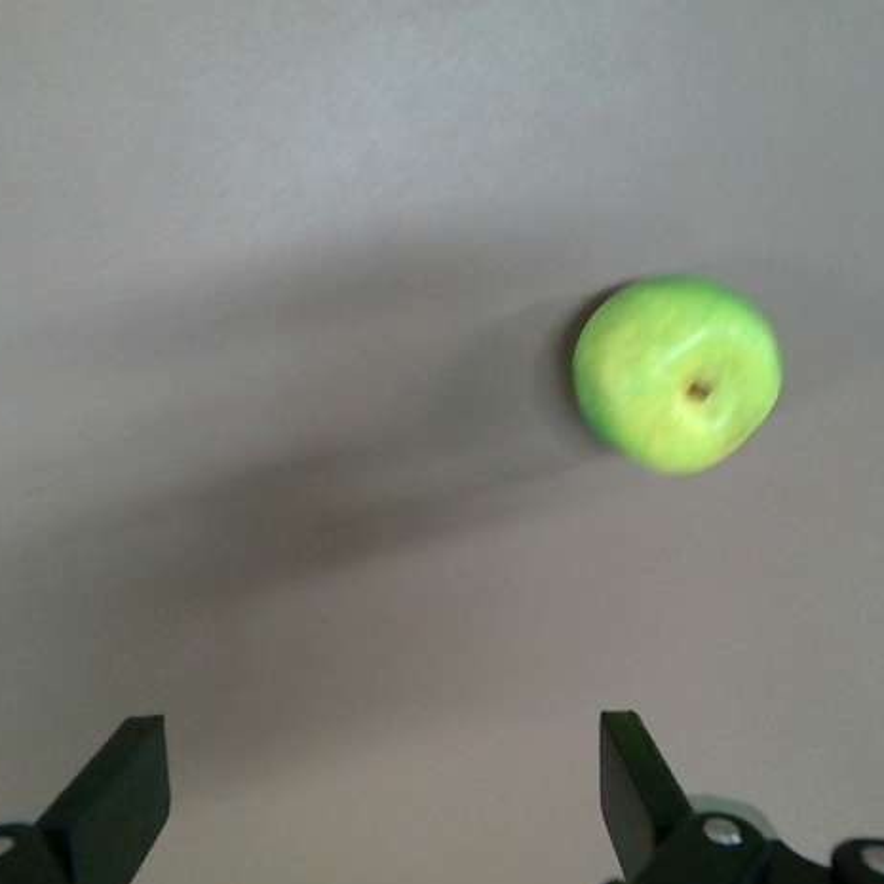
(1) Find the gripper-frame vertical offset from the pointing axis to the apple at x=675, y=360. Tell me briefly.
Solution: About 8.4 cm up.
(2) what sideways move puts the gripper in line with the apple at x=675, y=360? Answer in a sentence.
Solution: It's 10.7 cm right.
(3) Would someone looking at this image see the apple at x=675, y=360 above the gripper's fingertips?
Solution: Yes.
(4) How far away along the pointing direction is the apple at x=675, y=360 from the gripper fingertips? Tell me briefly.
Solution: 13.2 cm forward.
